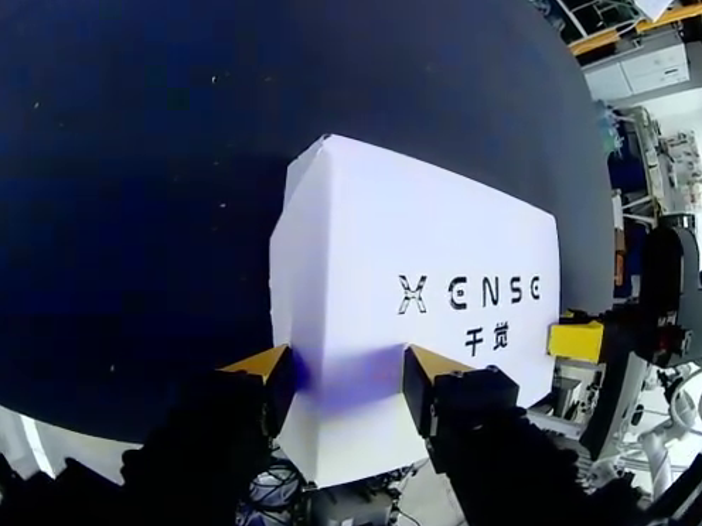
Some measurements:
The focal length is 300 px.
Tell me the distance from the viewpoint to point (569,255).
Options: 0.431 metres | 0.297 metres | 0.205 metres
=> 0.297 metres
Point (306,207) and point (353,12): which one is nearer to the camera?
Options: point (306,207) | point (353,12)
=> point (306,207)
Compute the depth of point (293,54) in camera coordinates.
Options: 0.065 metres | 0.136 metres
=> 0.136 metres
